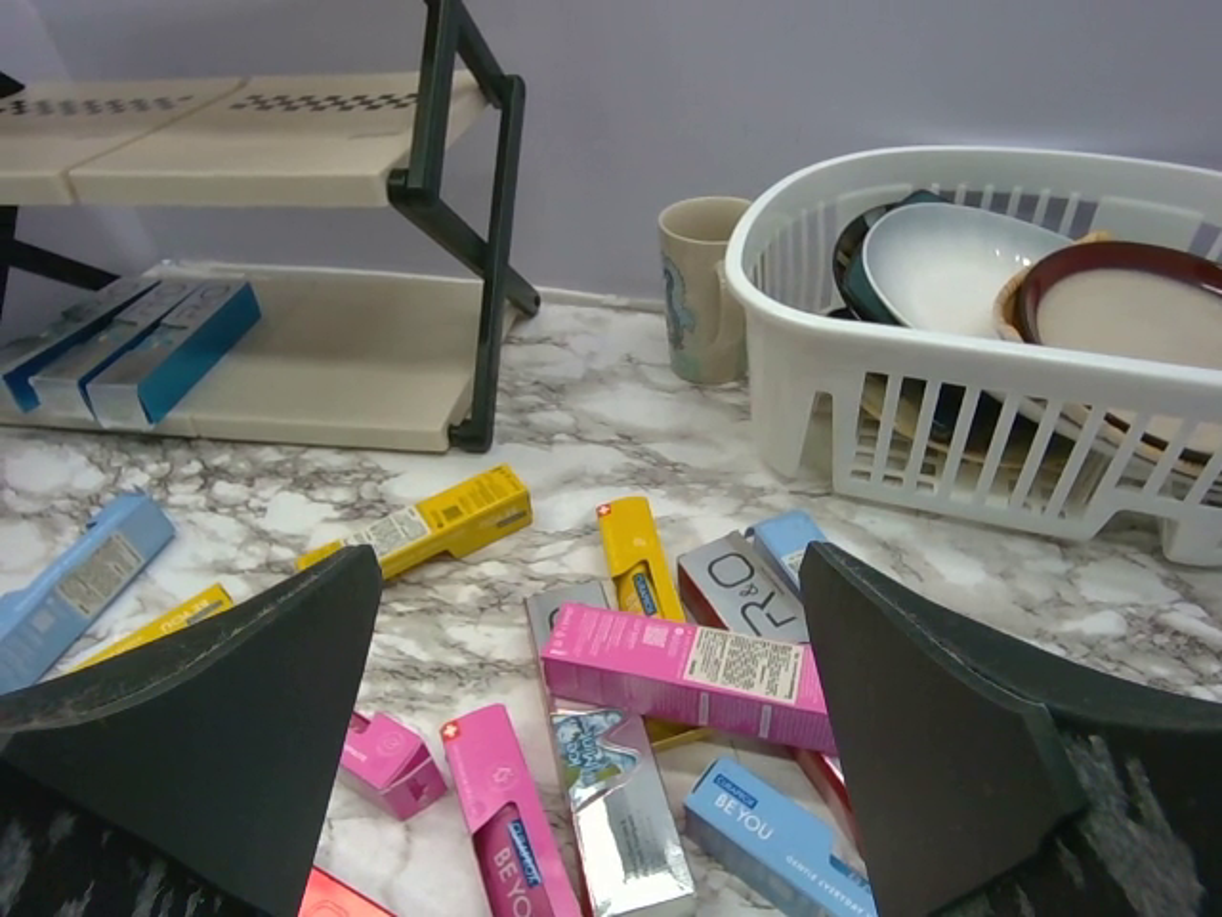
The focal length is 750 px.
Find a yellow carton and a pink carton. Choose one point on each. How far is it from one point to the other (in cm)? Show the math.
Yellow carton: at (482, 511), depth ≈ 51.8 cm
Pink carton: at (652, 667), depth ≈ 37.2 cm
Offset across the image ≈ 13.0 cm
Depth offset = 51.8 − 37.2 = 14.6 cm
Total distance = √(offset across the image² + depth offset²) = √(13.0² + 14.6²) = 19.5 cm
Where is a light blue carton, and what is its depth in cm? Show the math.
Position in the image: (44, 616)
Opposite edges: (46, 568), (96, 615)
Size in pixels = √((96 − 46)² + (615 − 568)²) = 69 px
True size ≈ 4.4 cm
Depth = focal length × true size ÷ size in pixels = 750 × 4.4 ÷ 69 = 47.8 cm
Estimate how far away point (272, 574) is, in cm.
53.1
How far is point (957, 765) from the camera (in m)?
0.08
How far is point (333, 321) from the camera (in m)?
0.75
